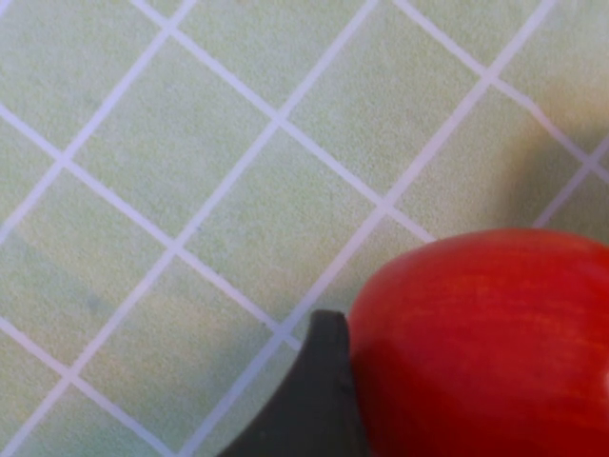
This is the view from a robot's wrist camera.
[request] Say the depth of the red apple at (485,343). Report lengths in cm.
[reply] 9.4 centimeters
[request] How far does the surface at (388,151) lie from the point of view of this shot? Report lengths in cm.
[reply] 16.9 centimeters
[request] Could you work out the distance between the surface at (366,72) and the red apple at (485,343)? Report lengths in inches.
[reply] 3.9 inches
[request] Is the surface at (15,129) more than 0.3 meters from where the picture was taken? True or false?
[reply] false
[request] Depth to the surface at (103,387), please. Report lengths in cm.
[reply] 17.0 centimeters
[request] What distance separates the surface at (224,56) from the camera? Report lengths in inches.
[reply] 6.6 inches
